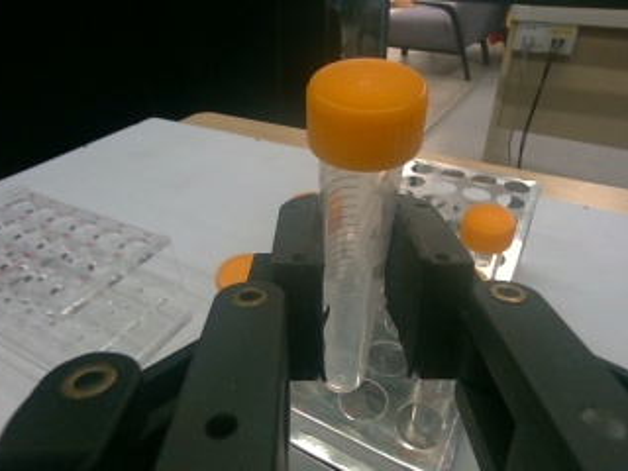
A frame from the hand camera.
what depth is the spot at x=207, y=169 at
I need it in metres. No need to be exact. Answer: 0.51
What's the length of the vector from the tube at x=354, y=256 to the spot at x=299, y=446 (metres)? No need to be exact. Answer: 0.13
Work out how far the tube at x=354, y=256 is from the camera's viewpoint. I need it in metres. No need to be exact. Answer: 0.09
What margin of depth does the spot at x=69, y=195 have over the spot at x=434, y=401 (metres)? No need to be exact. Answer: 0.30
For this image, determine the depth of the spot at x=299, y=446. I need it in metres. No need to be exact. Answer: 0.18
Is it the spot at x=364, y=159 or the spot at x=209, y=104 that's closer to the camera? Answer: spot at x=364, y=159
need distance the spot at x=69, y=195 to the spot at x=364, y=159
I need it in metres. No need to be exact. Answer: 0.49
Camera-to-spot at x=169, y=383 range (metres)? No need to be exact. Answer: 0.07
